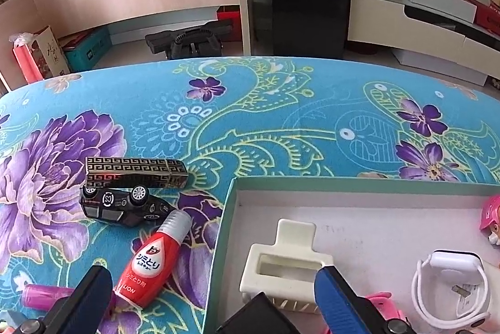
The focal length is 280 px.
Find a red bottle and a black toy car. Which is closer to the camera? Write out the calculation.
Red bottle: pixel (148, 269), depth ≈ 17.0 cm
Black toy car: pixel (112, 205), depth ≈ 19.3 cm
Comparison: 17.0 < 19.3
Closer to the camera: red bottle
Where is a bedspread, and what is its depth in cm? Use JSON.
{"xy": [4, 224], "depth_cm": 22.9}
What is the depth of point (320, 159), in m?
0.222
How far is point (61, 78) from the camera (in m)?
0.399
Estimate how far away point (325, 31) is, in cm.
96.7
